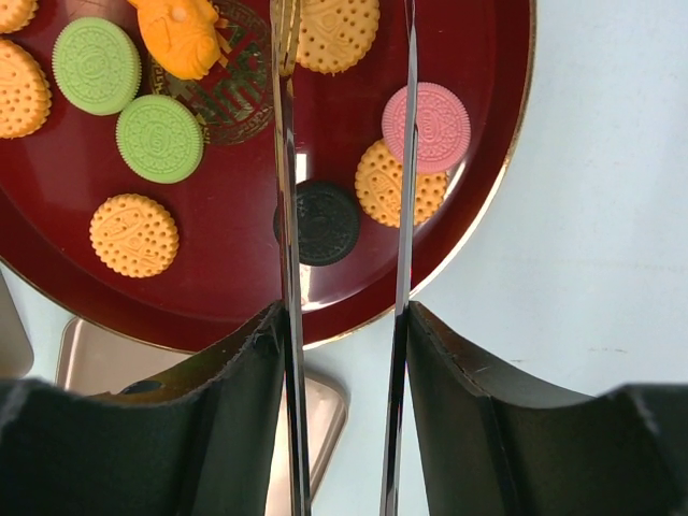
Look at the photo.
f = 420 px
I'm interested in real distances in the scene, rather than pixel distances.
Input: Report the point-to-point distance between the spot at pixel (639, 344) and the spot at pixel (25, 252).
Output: The direct distance between the spot at pixel (639, 344) and the spot at pixel (25, 252) works out to 14.4 in.
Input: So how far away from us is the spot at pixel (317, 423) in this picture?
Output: In camera coordinates, the spot at pixel (317, 423) has a depth of 11.0 in.
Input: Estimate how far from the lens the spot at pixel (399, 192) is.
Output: The camera sees the spot at pixel (399, 192) at a depth of 8.5 in.
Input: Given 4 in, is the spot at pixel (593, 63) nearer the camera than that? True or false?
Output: false
